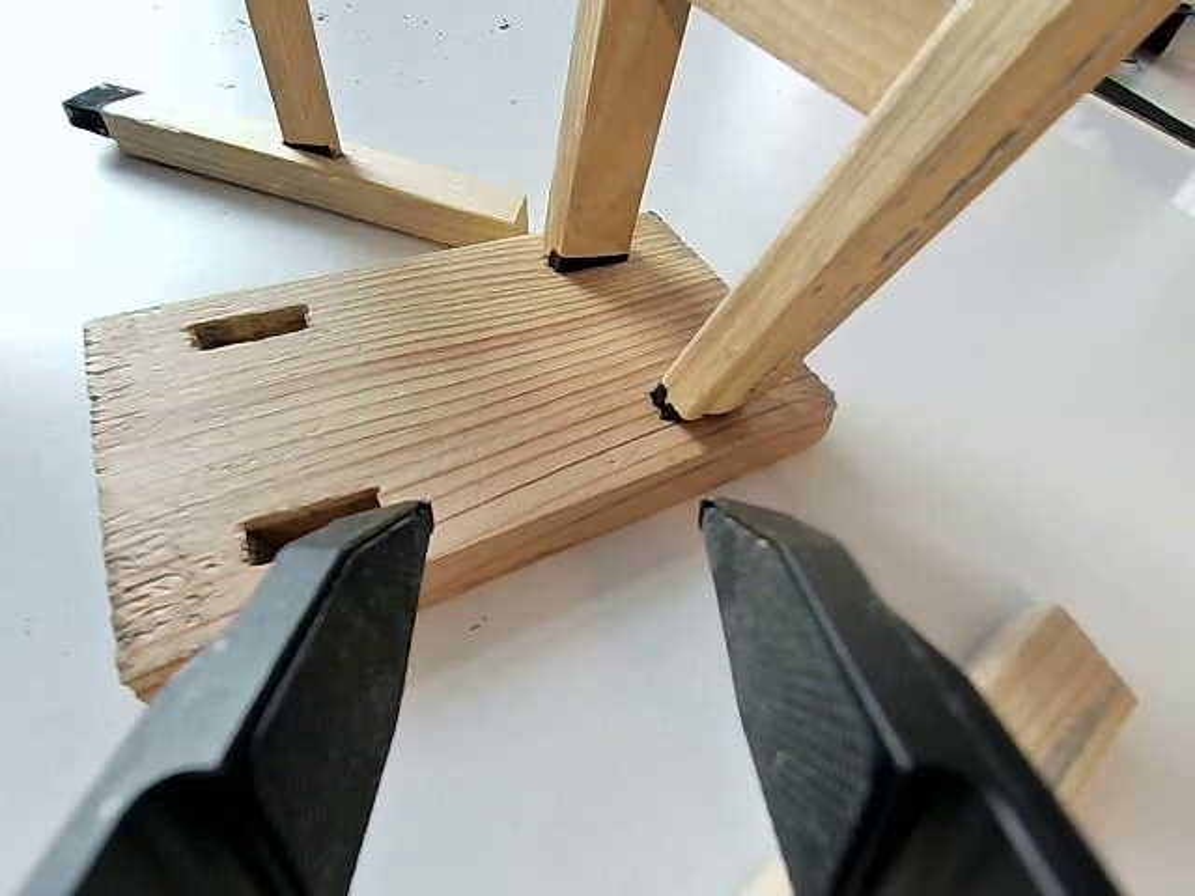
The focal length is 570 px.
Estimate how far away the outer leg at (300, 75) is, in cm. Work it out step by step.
Real size ≈ 2.2 cm
Endpoints: (269, 84), (322, 70)
Size in the image = sqrt((322 - 269)^2 + (84 - 70)^2) = 55 px
Distance from the camera = focal length * real size / size in the image = 570 * 2.2 / 55 = 22.8 cm
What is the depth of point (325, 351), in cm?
17.6
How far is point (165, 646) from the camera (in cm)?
12.0
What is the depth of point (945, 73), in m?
0.097
